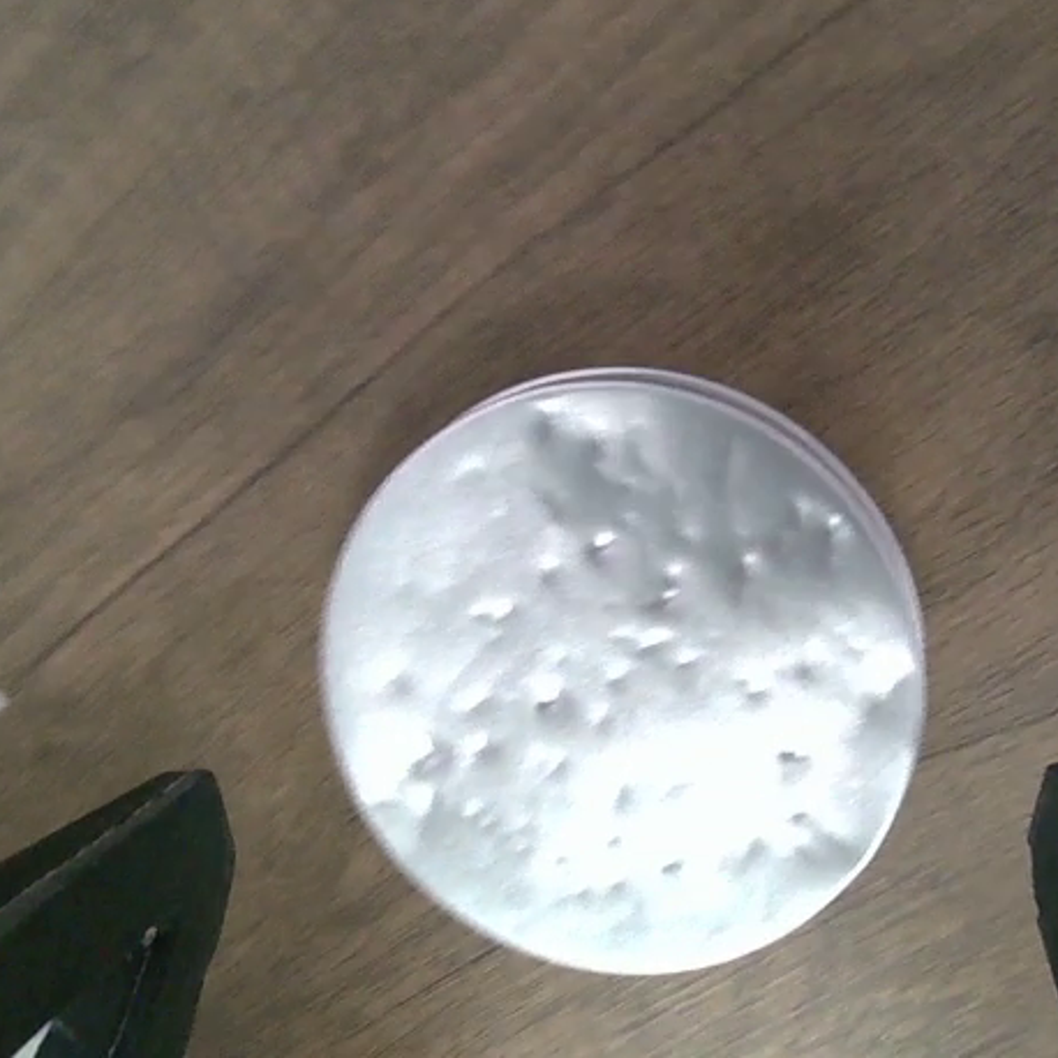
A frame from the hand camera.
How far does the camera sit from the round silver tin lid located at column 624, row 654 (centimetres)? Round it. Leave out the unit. 12
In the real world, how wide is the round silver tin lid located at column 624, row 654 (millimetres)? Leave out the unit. 83
